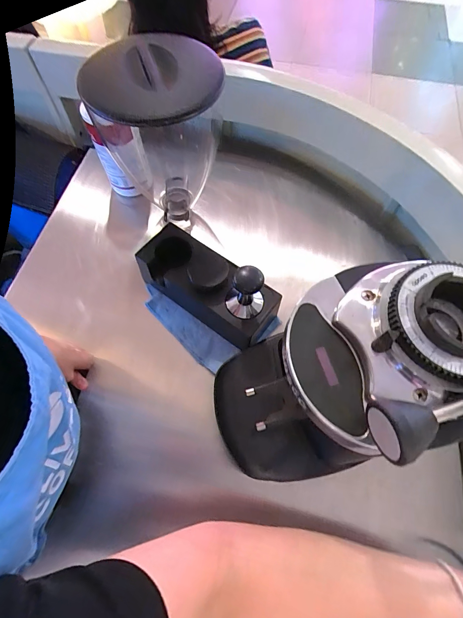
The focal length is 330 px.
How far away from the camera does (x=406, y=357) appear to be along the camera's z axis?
274 millimetres

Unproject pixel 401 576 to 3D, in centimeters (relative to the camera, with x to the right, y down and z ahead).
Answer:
(15.7, 24.7, 30.6)

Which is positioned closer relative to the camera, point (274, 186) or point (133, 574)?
point (133, 574)

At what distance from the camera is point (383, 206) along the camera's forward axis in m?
0.727

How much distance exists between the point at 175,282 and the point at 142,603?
409 millimetres

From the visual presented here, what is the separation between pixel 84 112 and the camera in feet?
1.739

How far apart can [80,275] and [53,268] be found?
5.2cm

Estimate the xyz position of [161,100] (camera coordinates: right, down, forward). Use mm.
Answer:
(-88, -264, 418)

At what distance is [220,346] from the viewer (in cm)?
56.6

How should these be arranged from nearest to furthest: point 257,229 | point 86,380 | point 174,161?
point 86,380, point 174,161, point 257,229

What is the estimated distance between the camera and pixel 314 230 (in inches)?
34.31

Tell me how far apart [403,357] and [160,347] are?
1.381ft

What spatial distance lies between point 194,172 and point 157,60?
0.219 m

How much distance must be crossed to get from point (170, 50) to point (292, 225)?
528 mm

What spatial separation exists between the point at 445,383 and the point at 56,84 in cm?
89.4

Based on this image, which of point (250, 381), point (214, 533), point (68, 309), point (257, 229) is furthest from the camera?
point (257, 229)

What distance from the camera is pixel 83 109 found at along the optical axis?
527 mm

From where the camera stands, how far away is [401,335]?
26.5 cm

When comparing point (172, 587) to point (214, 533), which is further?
point (214, 533)

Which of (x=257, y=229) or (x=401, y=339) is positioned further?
(x=257, y=229)

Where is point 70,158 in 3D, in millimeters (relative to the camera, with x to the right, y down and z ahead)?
(-411, -386, 846)

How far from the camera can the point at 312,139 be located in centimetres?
72.4

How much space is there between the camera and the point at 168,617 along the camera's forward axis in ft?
0.727
